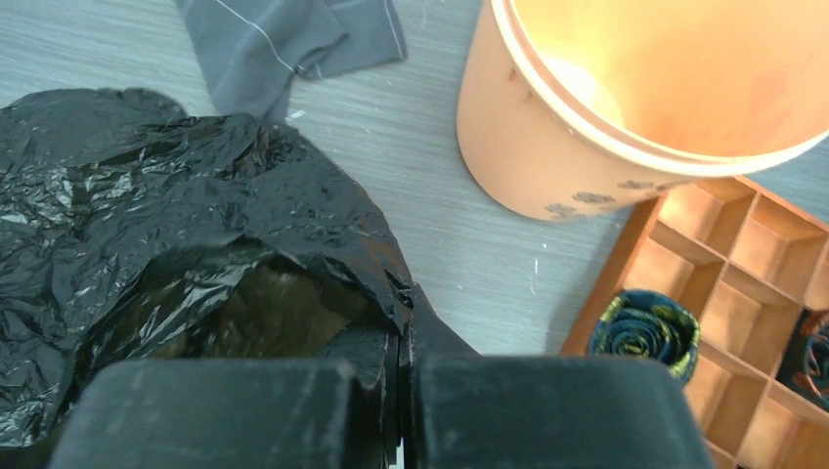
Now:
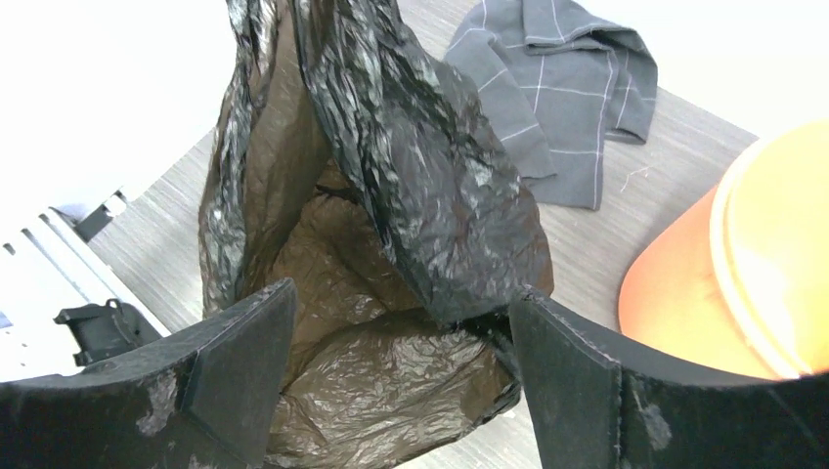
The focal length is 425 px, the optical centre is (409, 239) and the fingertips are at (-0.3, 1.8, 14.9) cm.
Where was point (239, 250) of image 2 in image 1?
out of view
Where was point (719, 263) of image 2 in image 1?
[515, 50]
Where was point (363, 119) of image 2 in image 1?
out of view
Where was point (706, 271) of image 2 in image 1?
[509, 67]
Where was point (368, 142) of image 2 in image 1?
out of view
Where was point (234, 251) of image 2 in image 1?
out of view
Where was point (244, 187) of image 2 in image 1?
out of view
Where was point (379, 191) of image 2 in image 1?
out of view
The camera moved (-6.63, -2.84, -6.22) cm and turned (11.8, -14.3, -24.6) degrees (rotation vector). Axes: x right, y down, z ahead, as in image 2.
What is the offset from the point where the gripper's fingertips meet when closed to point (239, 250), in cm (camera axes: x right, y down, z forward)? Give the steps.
Match in image 1: out of view, so can't triangulate
Depth ~ 19.8 cm
Right of the camera = (x - centre x) * depth / focal length = (239 - 409) * 19.8 / 425 = -7.9 cm
Down from the camera = (y - centre y) * depth / focal length = (250 - 239) * 19.8 / 425 = 0.5 cm
Offset = (right, down, depth) - fingertips = (-7.9, 0.5, 19.8) - (-0.3, 1.8, 14.9) = (-7.6, -1.3, 4.9) cm
Between the fingers? no
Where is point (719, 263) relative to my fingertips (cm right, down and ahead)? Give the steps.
Match in image 1: (515, 50)
Lens distortion: small
With the camera's turn undone = (515, 50) rotated by (-11.8, 14.3, 24.6) degrees = (683, 216)
Shift in y = 216 - 263 = -47 px
Pixels from centre = 216 - 239 = -23 px
Depth = (focal length * move down - pixels from centre * move ahead) / shift = (425 * (-2.84) - (-23) * (-6.22)) / (-47) = (-1207 - 143.06) / (-47) = -1350.06 / (-47) = 28.7 cm
Right of the camera ~ 21.3 cm
Down from the camera ~ 1.6 cm
Offset = (right, down, depth) - fingertips = (21.3, 1.6, 28.7) - (-0.3, 1.8, 14.9) = (21.6, -0.2, 13.8) cm
Between the fingers? no
